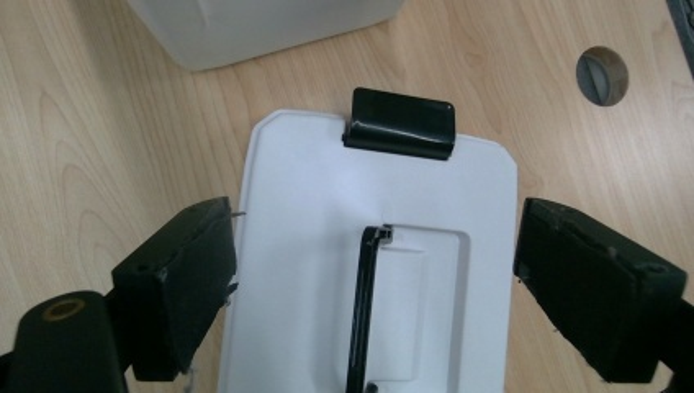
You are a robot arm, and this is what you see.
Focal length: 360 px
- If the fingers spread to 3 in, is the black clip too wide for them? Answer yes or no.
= no
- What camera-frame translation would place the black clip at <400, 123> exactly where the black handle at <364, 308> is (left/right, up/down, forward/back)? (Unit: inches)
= 0.9 left, then 3.9 down, then 1.4 back
